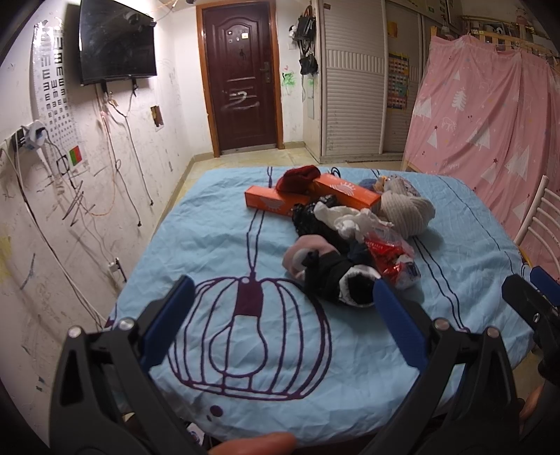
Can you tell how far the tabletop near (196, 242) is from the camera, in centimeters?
Approximately 24.8cm.
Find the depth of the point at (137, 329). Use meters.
Its depth is about 0.060m.
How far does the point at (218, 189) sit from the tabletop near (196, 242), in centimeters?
Approximately 12.4cm.
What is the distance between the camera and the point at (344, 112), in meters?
The camera is 1.936m from the point at (344, 112).
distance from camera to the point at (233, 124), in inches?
Somewhere near 95.8in.
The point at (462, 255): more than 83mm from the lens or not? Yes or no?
yes
